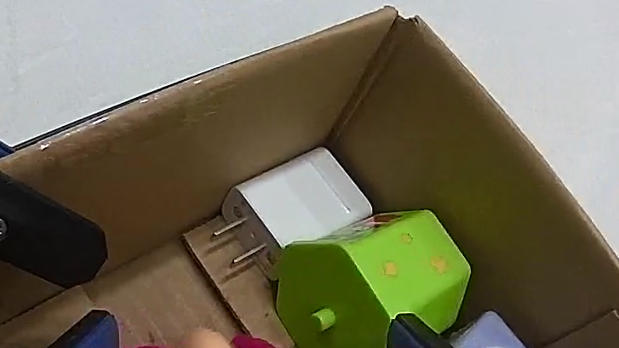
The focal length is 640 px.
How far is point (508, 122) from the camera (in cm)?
20.0
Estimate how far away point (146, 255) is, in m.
0.241
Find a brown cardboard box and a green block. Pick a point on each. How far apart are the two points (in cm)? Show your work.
Brown cardboard box: pixel (372, 87), depth ≈ 23.6 cm
Green block: pixel (344, 283), depth ≈ 20.6 cm
Offset in the image plane ≈ 7.0 cm
Depth offset = 23.6 − 20.6 = 3.0 cm
Distance = √(offset in the image plane² + depth offset²) = √(7.0² + 3.0²) = 7.6 cm
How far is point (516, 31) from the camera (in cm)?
41.5
